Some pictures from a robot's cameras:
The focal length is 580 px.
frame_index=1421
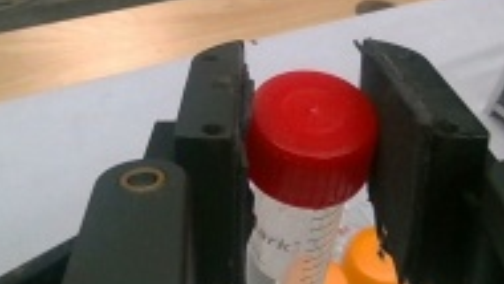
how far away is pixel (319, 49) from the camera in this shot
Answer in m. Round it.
Roughly 0.44 metres
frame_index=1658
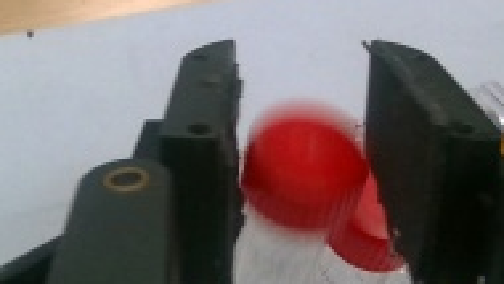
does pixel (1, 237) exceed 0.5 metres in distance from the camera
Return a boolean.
False
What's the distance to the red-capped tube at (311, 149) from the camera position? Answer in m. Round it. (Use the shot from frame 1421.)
Roughly 0.09 metres
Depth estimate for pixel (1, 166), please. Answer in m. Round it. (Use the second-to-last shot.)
Roughly 0.33 metres
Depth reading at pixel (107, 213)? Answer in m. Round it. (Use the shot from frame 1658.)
Roughly 0.07 metres
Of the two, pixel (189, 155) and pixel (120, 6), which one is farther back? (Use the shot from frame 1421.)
Pixel (120, 6)
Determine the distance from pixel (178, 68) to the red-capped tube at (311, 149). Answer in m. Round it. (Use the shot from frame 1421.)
Roughly 0.33 metres
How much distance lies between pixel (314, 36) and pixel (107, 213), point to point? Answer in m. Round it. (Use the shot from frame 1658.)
Roughly 0.31 metres
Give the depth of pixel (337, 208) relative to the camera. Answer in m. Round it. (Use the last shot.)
Roughly 0.10 metres
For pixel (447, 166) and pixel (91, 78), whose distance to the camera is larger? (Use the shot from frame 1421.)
Pixel (91, 78)
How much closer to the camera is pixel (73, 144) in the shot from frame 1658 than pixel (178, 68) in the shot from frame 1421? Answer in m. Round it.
0.13 metres
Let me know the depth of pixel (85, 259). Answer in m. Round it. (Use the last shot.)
Roughly 0.06 metres
